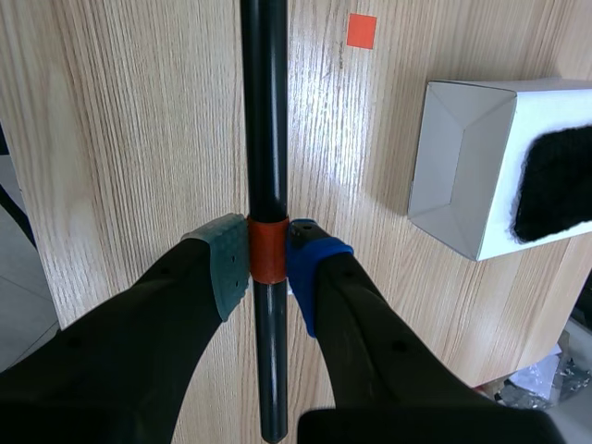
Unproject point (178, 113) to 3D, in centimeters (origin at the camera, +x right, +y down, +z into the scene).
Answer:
(-7.3, -6.3, 21.3)

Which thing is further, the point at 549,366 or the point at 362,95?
the point at 549,366

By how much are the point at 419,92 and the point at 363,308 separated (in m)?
0.235

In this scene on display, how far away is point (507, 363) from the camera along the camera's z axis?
1.644 ft

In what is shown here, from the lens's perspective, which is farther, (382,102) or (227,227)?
(382,102)

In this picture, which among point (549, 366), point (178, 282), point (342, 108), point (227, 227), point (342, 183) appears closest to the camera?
point (178, 282)

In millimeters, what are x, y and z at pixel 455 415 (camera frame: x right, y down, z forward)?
(19, 24, 43)

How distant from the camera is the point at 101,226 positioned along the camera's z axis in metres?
0.223

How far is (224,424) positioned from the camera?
341 mm

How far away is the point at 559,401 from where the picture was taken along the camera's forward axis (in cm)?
172.2

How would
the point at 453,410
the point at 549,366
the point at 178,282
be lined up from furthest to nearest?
the point at 549,366 > the point at 178,282 > the point at 453,410

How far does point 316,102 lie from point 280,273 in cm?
15.7

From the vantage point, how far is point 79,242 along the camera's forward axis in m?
0.222

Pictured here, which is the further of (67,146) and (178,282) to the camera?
(67,146)

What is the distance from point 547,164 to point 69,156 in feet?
0.939

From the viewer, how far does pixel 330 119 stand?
9.84 inches

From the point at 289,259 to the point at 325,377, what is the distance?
297 mm

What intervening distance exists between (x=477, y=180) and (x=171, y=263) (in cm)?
21.2

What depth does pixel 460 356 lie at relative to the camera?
447 mm

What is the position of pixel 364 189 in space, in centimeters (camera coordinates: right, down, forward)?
(4.9, -2.4, 28.5)

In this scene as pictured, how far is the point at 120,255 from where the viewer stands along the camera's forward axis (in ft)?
0.773

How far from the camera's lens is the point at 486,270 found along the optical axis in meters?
0.389

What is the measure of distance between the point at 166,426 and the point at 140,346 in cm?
2.0
